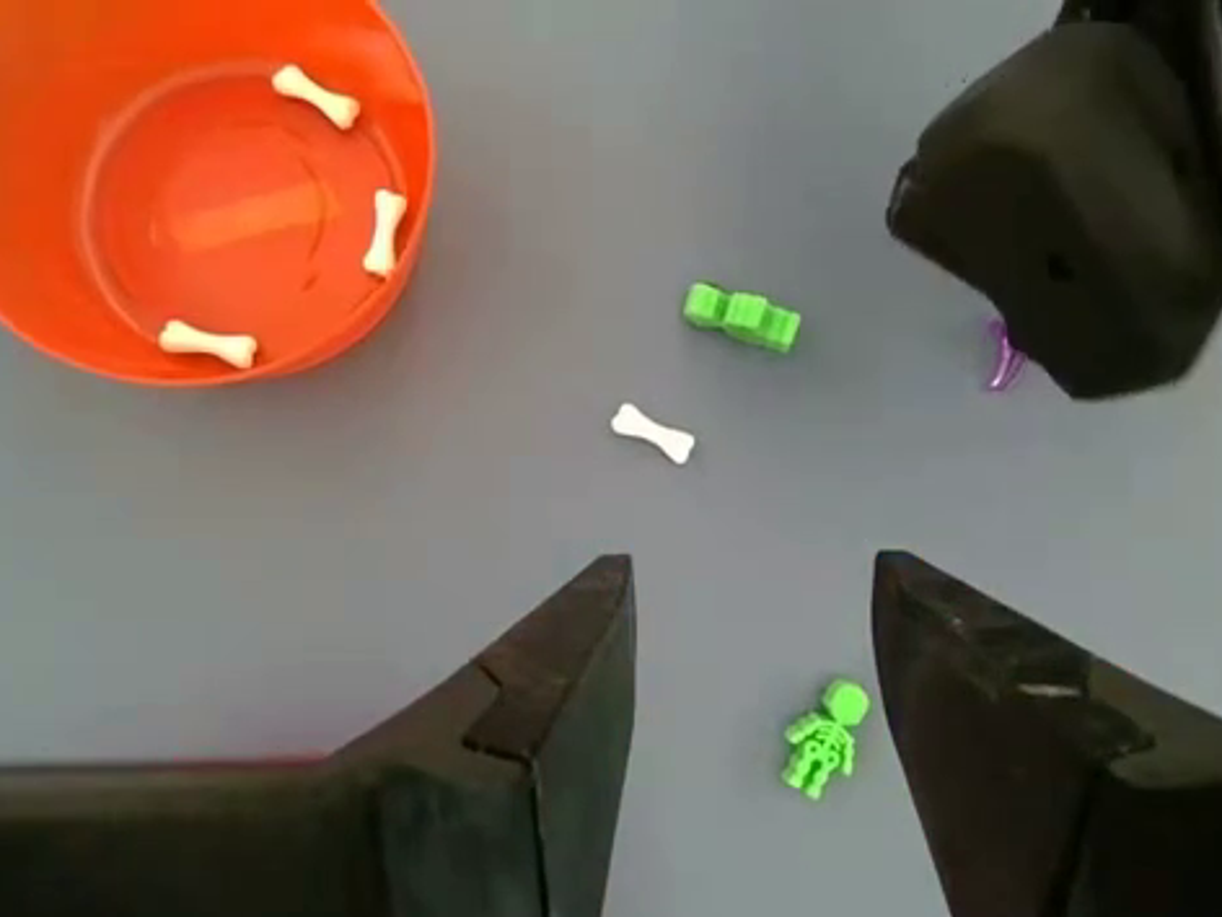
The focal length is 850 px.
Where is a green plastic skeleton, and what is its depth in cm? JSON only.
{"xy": [822, 736], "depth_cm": 24.5}
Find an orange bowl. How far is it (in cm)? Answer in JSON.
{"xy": [148, 192], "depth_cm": 24.1}
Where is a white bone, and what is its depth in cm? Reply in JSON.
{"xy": [633, 426], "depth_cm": 25.4}
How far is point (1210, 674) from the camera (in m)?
0.275
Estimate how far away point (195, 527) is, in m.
0.237
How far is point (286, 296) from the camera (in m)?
0.243
